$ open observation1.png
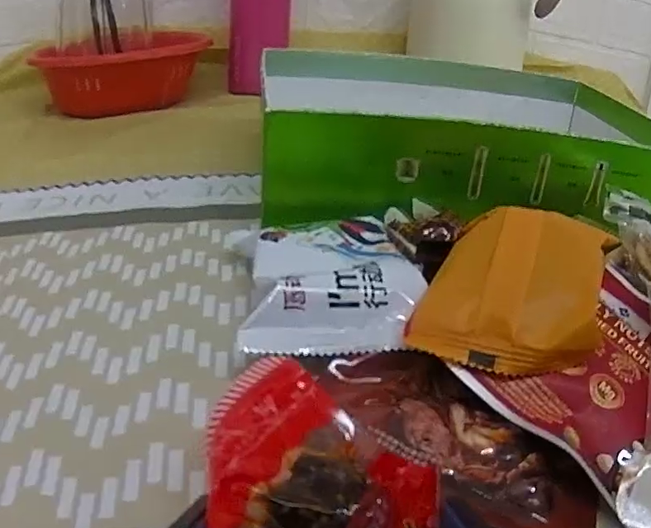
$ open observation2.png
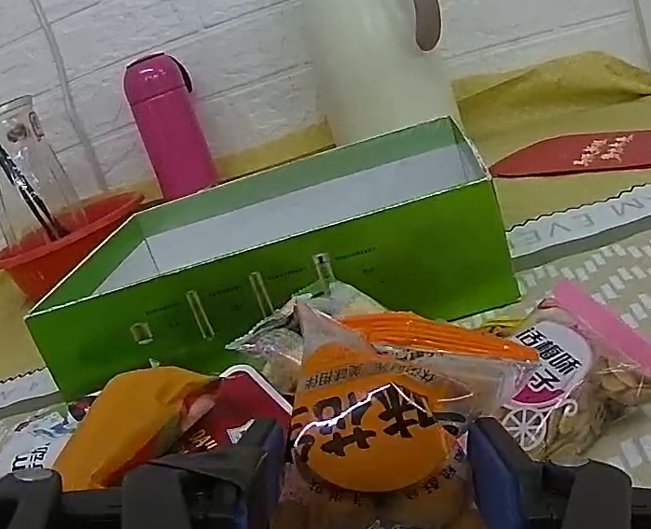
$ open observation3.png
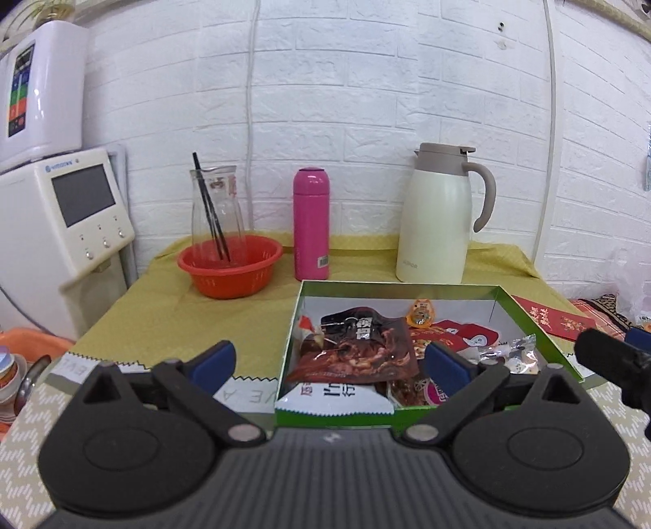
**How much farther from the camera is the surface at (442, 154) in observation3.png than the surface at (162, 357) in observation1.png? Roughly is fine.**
23 cm

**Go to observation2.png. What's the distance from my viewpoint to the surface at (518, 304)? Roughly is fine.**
Around 36 cm

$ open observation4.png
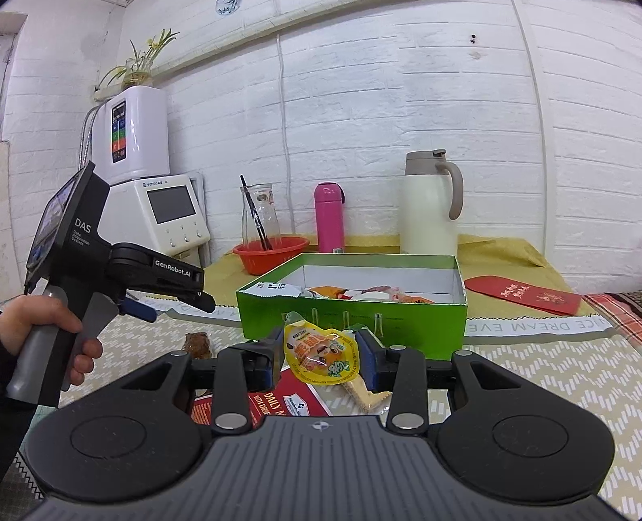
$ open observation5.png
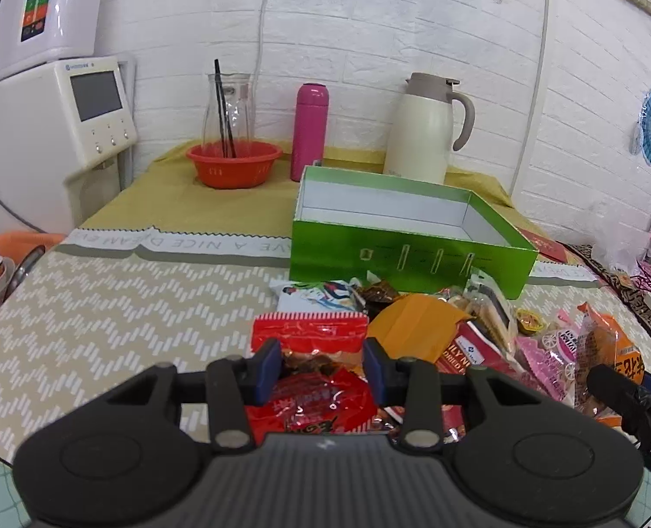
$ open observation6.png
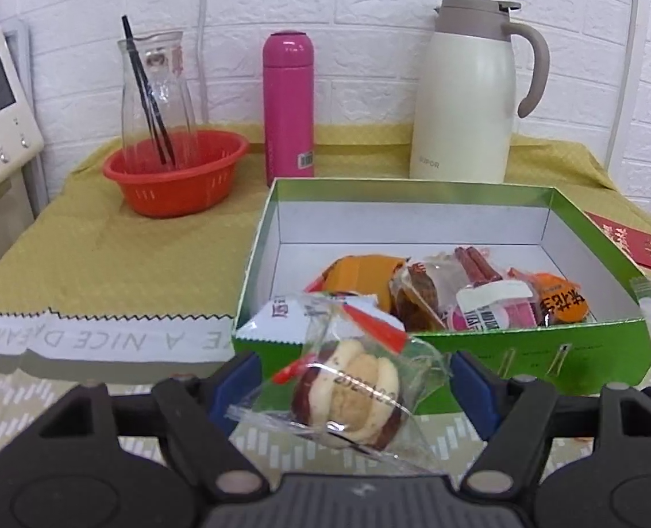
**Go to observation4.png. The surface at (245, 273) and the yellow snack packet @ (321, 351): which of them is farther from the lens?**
The surface at (245, 273)

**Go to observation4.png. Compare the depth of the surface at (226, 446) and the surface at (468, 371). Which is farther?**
The surface at (468, 371)

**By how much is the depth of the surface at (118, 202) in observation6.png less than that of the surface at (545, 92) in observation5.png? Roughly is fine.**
9 cm

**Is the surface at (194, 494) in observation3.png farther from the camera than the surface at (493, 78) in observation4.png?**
No

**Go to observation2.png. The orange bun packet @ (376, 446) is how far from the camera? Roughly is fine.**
Around 13 cm

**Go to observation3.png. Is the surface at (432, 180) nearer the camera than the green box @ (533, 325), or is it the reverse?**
The green box @ (533, 325)

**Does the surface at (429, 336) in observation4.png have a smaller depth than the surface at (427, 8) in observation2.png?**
Yes

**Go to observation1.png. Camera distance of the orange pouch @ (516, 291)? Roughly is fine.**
Around 21 cm

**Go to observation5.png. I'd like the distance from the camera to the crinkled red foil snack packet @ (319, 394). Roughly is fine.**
Around 13 cm

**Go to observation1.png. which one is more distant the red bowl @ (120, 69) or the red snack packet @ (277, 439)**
The red bowl

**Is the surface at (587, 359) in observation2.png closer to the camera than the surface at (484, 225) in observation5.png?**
Yes

